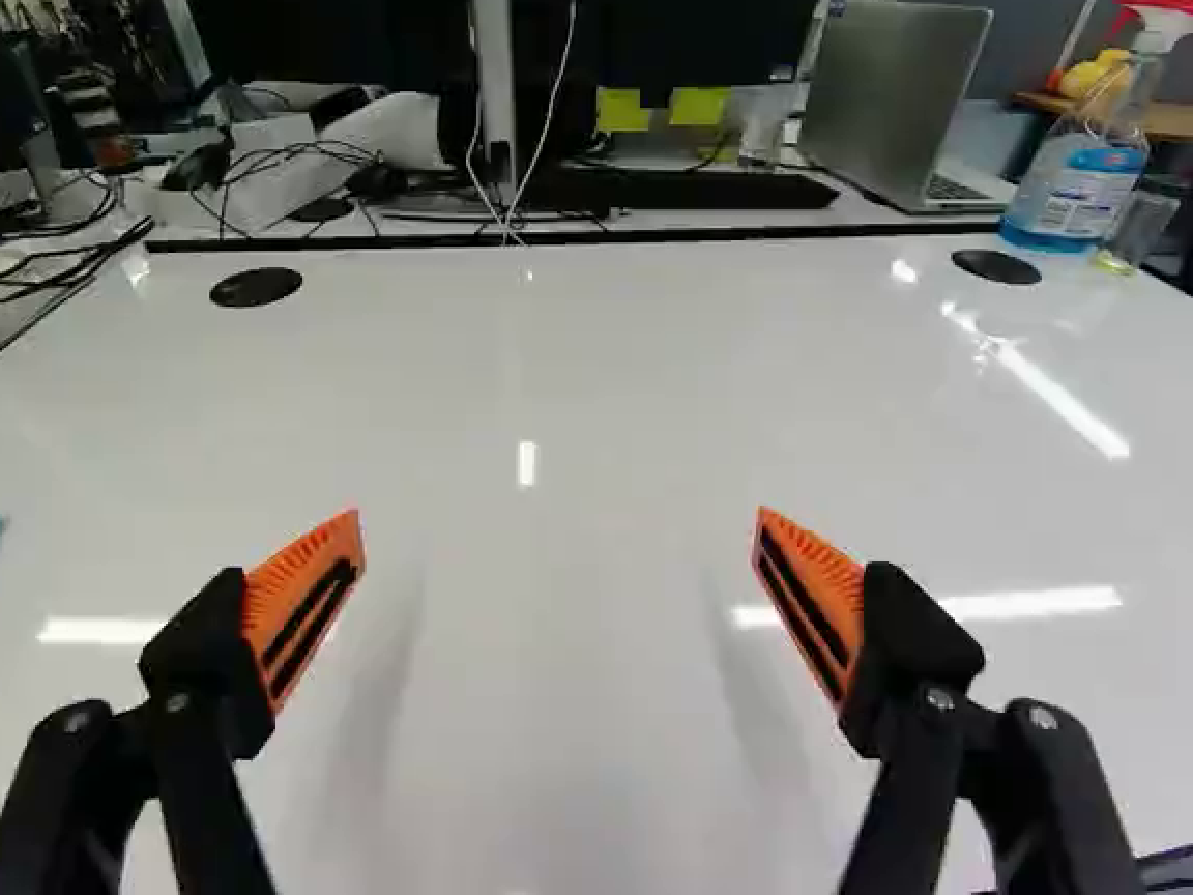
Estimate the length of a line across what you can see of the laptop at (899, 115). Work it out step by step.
Actual size ≈ 25.4 cm
Opposite edges: (899, 3), (899, 208)
Apparent size = 208 - 3 = 205 px
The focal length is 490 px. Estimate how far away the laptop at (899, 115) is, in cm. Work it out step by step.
Depth = focal length · actual size / apparent size = 490 · 25.4 / 205 = 60.7 cm
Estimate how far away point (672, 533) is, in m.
0.283
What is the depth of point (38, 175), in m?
0.747
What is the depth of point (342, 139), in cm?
73.2
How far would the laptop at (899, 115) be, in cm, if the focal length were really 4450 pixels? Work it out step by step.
Depth = focal length · actual size / apparent size = 4450 · 25.4 / 205 = 551.4 cm
